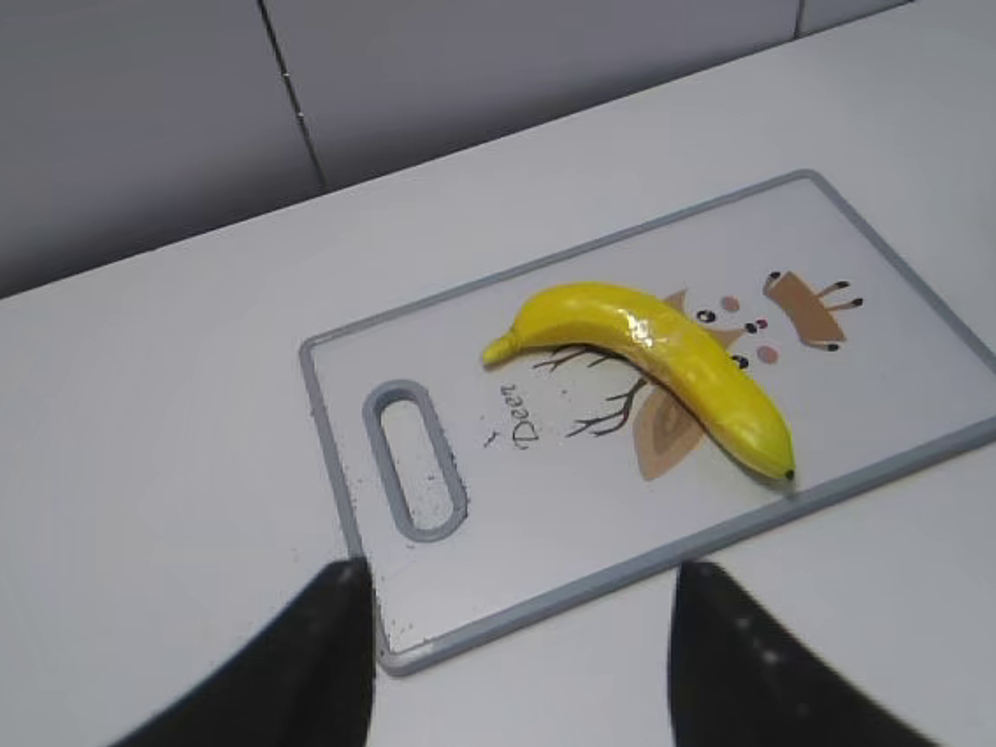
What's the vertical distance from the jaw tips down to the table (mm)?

~286 millimetres

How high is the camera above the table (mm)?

~400 millimetres

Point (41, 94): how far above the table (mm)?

~119 millimetres

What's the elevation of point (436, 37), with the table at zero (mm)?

~71 millimetres

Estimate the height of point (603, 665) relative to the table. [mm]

~0 millimetres

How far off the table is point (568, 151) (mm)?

~0 millimetres

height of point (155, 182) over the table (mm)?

~33 millimetres

